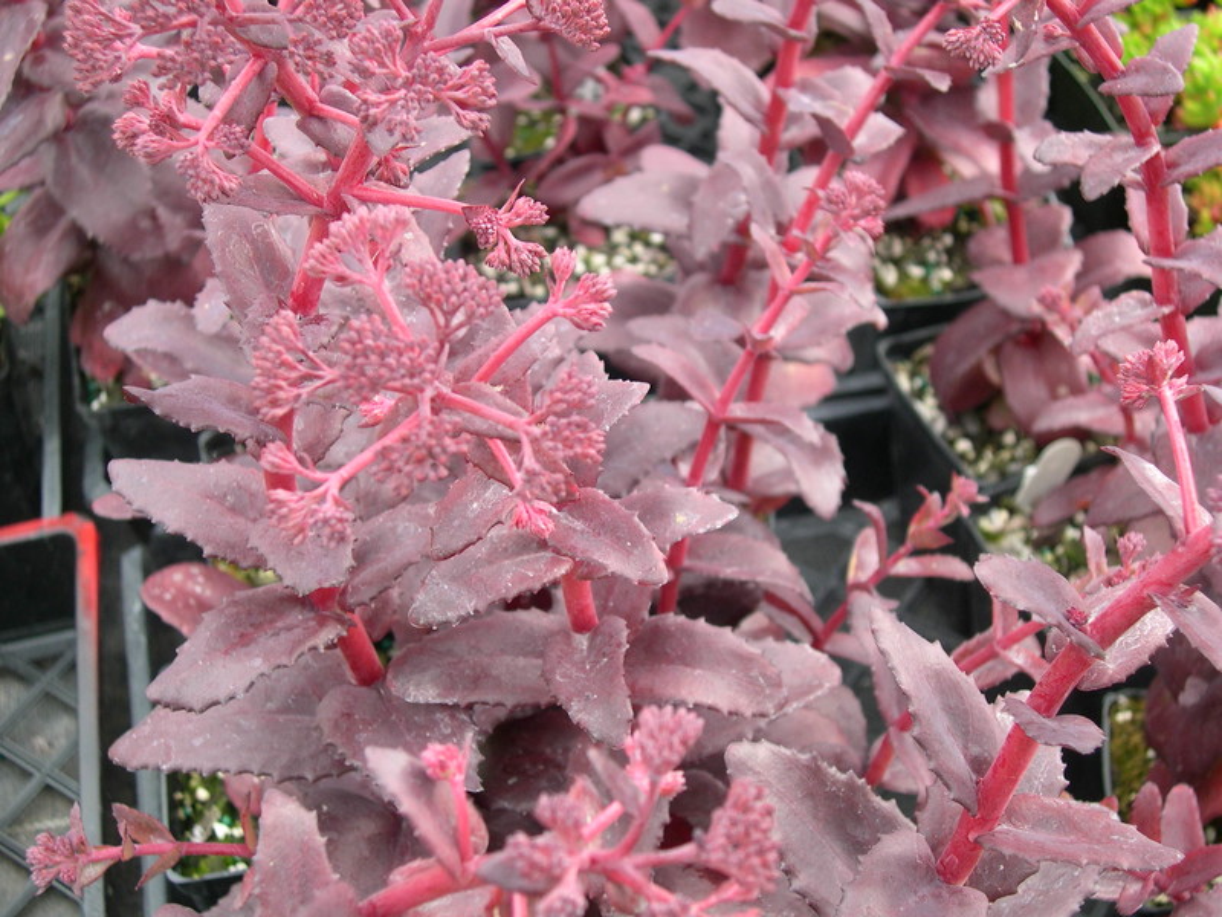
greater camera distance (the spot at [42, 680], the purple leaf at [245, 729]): The spot at [42, 680].
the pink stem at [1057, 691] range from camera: 438 mm.
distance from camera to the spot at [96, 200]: 657 mm.
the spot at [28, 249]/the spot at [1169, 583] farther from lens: The spot at [28, 249].
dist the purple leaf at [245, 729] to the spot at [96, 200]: 247 mm.
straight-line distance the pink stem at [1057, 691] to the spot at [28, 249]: 428 mm.
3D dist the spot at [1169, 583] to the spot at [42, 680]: 424 mm.
